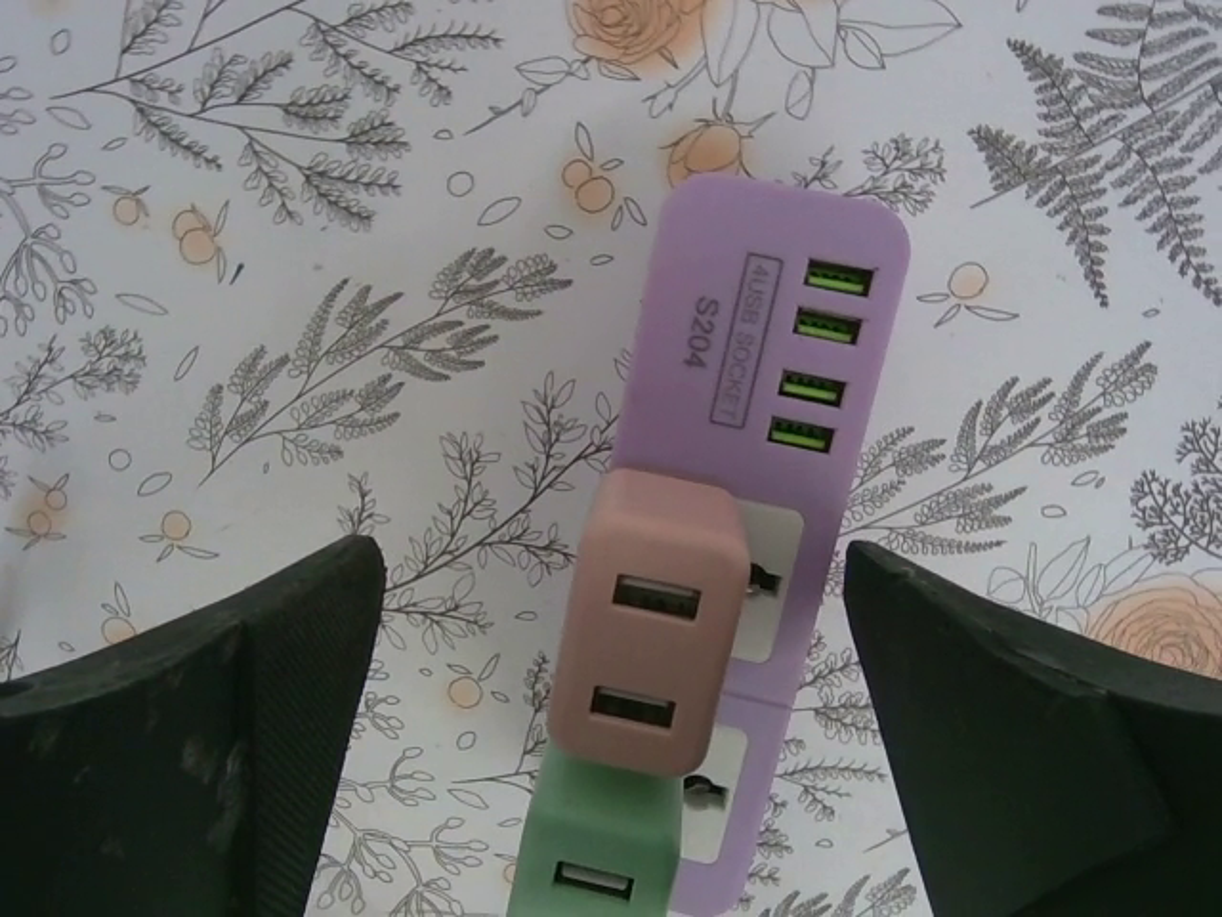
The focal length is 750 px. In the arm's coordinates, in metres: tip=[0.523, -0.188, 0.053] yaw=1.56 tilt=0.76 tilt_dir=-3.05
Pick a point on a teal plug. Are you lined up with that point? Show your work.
Teal plug: at (600, 835)
Going straight down, the gripper lands at: (609, 554)
Error right in the image ~ 0.002 m
Error up in the image ~ -0.037 m
Image right, in the arm's axes = (cos(yaw), sin(yaw)) = (cos(1.56), sin(1.56)) = (0.011, 1.000)
Image up, in the arm's axes = (-sin(yaw), cos(yaw)) = (-1.000, 0.011)
Move = error right * image right + error up * image up = 0.002 * (0.011, 1.000) + (-0.037) * (-1.000, 0.011) = (0.037, 0.002) m
Target = tip + move = (0.523, -0.188) + (0.037, 0.002) = (0.560, -0.186) m
Length of the move = sqrt(0.037**2 + 0.002**2) = 0.037 m
Lined up (within 0.02 m)? 0.037 >= 0.02, so no
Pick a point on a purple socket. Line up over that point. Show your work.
Purple socket: at (728, 287)
Going straight down, the gripper lands at: (609, 554)
Error right in the image ~ 0.023 m
Error up in the image ~ 0.052 m
Image right, in the arm's axes = (cos(yaw), sin(yaw)) = (cos(1.56), sin(1.56)) = (0.011, 1.000)
Image up, in the arm's axes = (-sin(yaw), cos(yaw)) = (-1.000, 0.011)
Move = error right * image right + error up * image up = 0.023 * (0.011, 1.000) + 0.052 * (-1.000, 0.011) = (-0.052, 0.024) m
Target = tip + move = (0.523, -0.188) + (-0.052, 0.024) = (0.471, -0.164) m
Length of the move = sqrt((-0.052)**2 + 0.024**2) = 0.057 m
Lined up before the move (within 0.02 m)? 0.057 >= 0.02, so no
